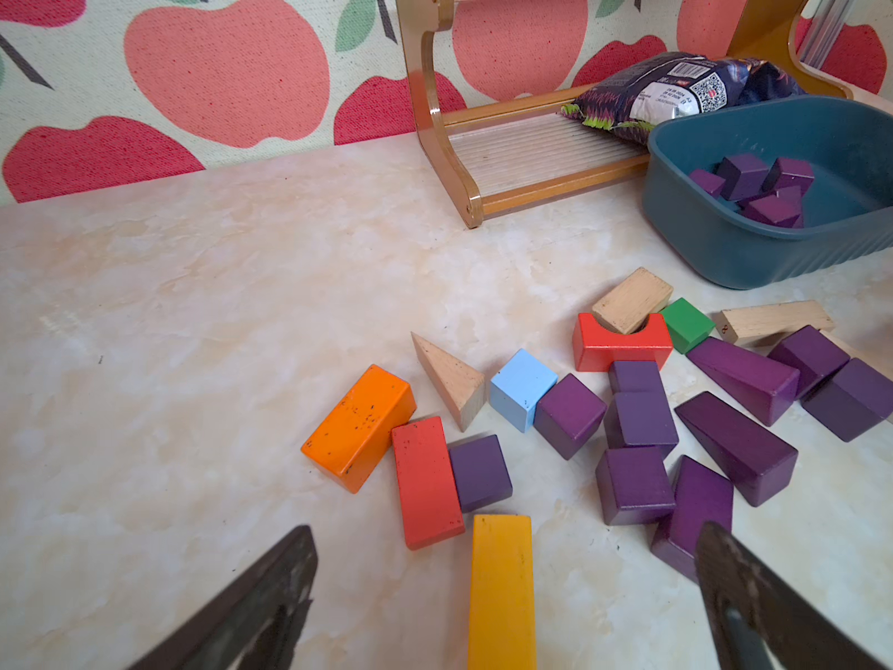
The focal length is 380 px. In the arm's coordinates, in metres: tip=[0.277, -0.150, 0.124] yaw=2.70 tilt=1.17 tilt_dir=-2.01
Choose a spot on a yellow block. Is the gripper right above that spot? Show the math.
Yellow block: pixel (502, 566)
Spot straight below the gripper: (500, 594)
Error right in the picture ≈ 0.001 m
Error up in the picture ≈ 0.010 m
Picture right, in the arm's axes = (cos(yaw), sin(yaw)) = (cos(2.70), sin(2.70)) = (-0.904, 0.427)
Picture up, in the arm's axes = (-sin(yaw), cos(yaw)) = (-0.427, -0.904)
Move = error right * picture right + error up * picture up = 0.001 * (-0.904, 0.427) + 0.010 * (-0.427, -0.904) = (-0.005, -0.009) m
New position = tip + move = (0.277, -0.150) + (-0.005, -0.009) = (0.272, -0.159) m
Length of the move = sqrt((-0.005)^2 + (-0.009)^2) = 0.010 m
Lined up (within 0.02 m)? 0.010 < 0.02, so yes
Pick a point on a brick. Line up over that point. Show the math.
Brick: pixel (572, 410)
Spot straight below the gripper: (500, 594)
Error right in the picture ≈ 0.040 m
Error up in the picture ≈ 0.080 m
Picture right, in the arm's axes = (cos(yaw), sin(yaw)) = (cos(2.70), sin(2.70)) = (-0.904, 0.427)
Picture up, in the arm's axes = (-sin(yaw), cos(yaw)) = (-0.427, -0.904)
Move = error right * picture right + error up * picture up = 0.040 * (-0.904, 0.427) + 0.080 * (-0.427, -0.904) = (-0.070, -0.055) m
New position = tip + move = (0.277, -0.150) + (-0.070, -0.055) = (0.207, -0.205) m
Length of the move = sqrt((-0.070)^2 + (-0.055)^2) = 0.089 m
Lined up before the move (within 0.02 m)? 0.089 >= 0.02, so no
